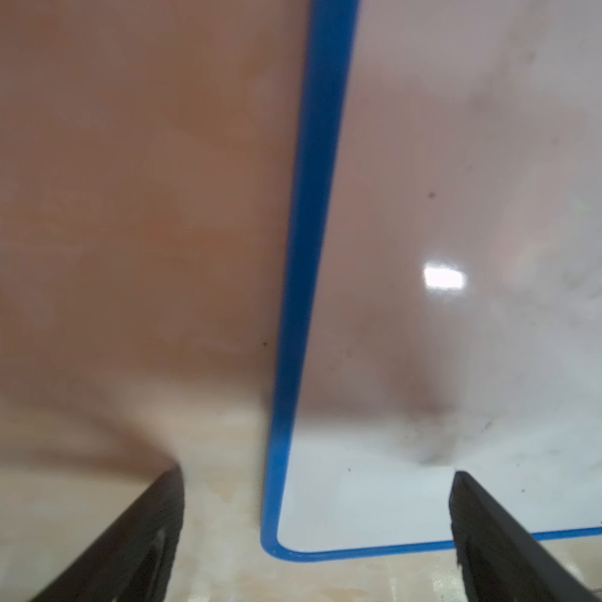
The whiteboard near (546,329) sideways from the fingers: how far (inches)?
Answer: Right 2.1 in.
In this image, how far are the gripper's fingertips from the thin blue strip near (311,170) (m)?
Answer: 0.081 m.
